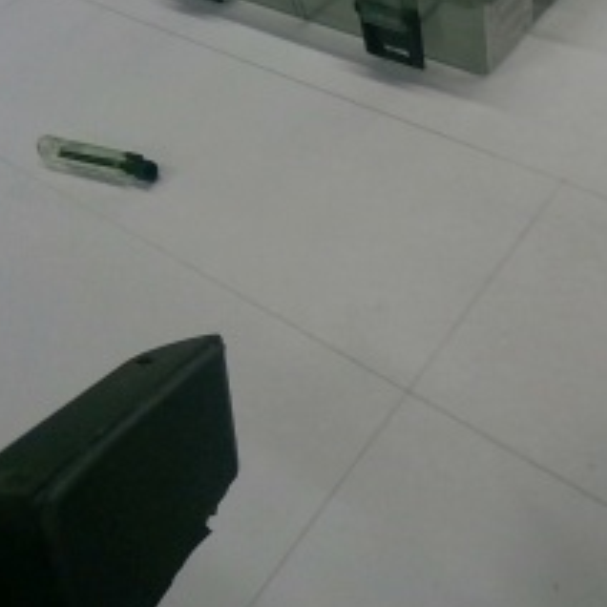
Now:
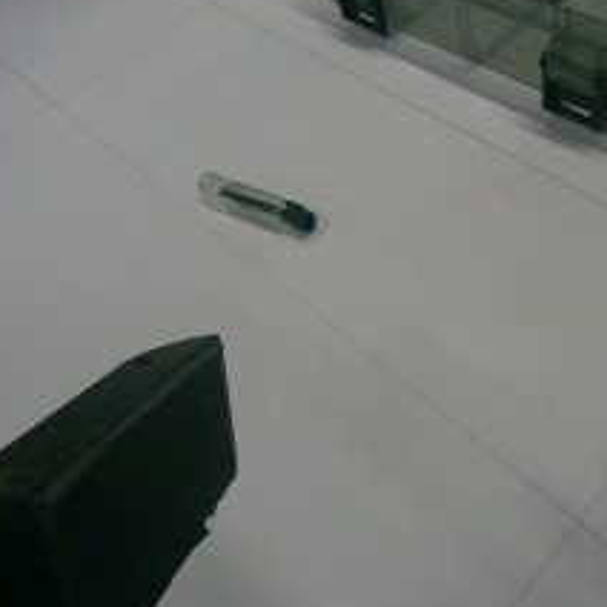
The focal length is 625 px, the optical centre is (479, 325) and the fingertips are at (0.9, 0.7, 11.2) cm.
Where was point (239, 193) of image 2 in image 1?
[78, 152]
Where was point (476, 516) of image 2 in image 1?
[317, 400]
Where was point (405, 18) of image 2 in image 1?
out of view
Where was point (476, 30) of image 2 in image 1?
out of view
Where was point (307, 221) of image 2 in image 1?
[149, 171]
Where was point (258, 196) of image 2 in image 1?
[98, 152]
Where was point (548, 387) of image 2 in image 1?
[377, 286]
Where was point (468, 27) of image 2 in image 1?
out of view
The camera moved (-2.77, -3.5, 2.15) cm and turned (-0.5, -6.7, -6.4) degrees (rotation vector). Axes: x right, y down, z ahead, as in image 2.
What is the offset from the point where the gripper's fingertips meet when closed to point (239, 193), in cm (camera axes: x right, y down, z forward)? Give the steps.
Same point in image 1: (78, 152)
Lens distortion: small
Without the rotation = (78, 152) rotated by (0.5, 6.7, 6.4) degrees = (194, 120)
Parallax in y = 120 − 193 = -73 px
Pixels from centre = 120 − 325 = -205 px
Depth = (focal length × move down − pixels from centre × move ahead) ÷ parallax = (625 × (-3.5) − (-205) × 2.15) ÷ (-73) = (-2187.5 − (-440.75)) ÷ (-73) = -1746.75 ÷ (-73) = 23.9 cm
Right of the camera = (x − centre x) × depth ÷ focal length = (239 − 479) × 23.9 ÷ 625 = -9.2 cm
Down from the camera = (y − centre y) × depth ÷ focal length = (193 − 325) × 23.9 ÷ 625 = -5.0 cm
From the fingertips = (right, down, depth) − fingertips = (-9.2, -5.0, 23.9) − (0.9, 0.7, 11.2) = (-10.1, -5.7, 12.7) cm
Between the fingers? no
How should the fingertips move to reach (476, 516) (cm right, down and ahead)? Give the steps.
Same point in image 1: (317, 400)
Lens distortion: small
Without the rotation = (317, 400) rotated by (0.5, 6.7, 6.4) degrees = (386, 379)
Parallax in y = 379 − 516 = -137 px
Pixels from centre = 379 − 325 = 54 px
Depth = (focal length × move down − pixels from centre × move ahead) ÷ parallax = (625 × (-3.5) − 54 × 2.15) ÷ (-137) = (-2187.5 − 116.1) ÷ (-137) = -2303.6 ÷ (-137) = 16.8 cm
Right of the camera = (x − centre x) × depth ÷ focal length = (476 − 479) × 16.8 ÷ 625 = -0.1 cm
Down from the camera = (y − centre y) × depth ÷ focal length = (516 − 325) × 16.8 ÷ 625 = 5.1 cm
From the fingertips = (right, down, depth) − fingertips = (-0.1, 5.1, 16.8) − (0.9, 0.7, 11.2) = (-1.0, 4.4, 5.6) cm
Between the fingers? no
